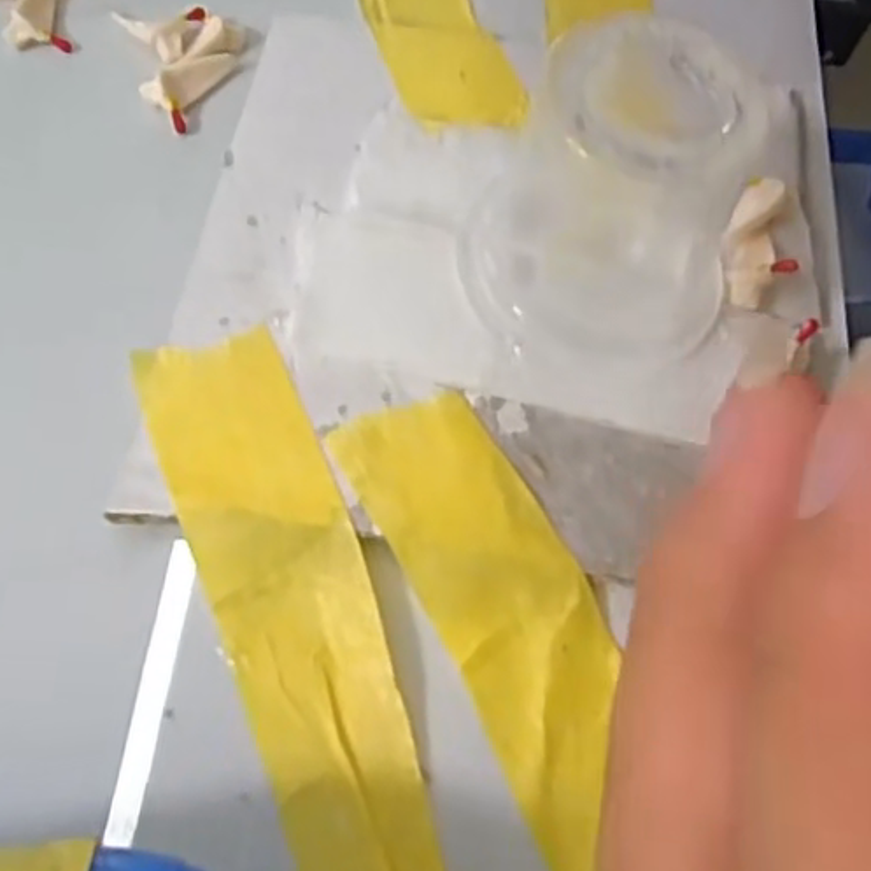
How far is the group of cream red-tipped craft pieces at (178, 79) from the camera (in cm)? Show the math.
Endpoints: (124, 31), (248, 31)
Physical size ≈ 2.1 cm
Size in pixels = 248 - 124 = 124 px
Focal length ≈ 1030 px
Depth = focal length · physical size / size in pixels = 1030 · 2.1 / 124 = 17.4 cm
